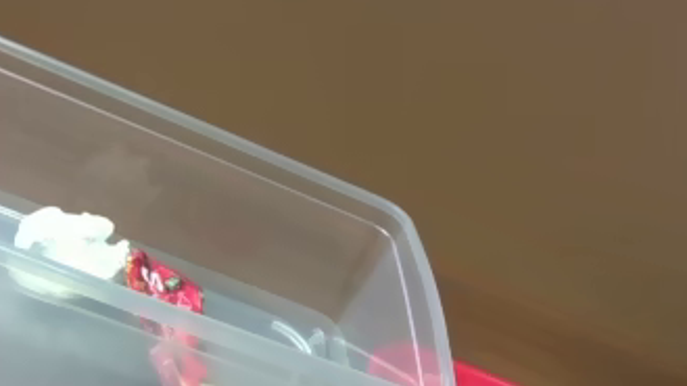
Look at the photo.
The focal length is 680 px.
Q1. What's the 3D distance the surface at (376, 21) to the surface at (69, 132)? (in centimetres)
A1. 27.7 centimetres.

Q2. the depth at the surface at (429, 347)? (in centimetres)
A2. 29.1 centimetres.

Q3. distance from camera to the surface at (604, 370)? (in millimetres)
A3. 602 millimetres.

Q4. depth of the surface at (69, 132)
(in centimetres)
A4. 38.4 centimetres.

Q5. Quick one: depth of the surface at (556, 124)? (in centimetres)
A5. 60.1 centimetres.

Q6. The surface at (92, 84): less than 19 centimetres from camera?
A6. No.

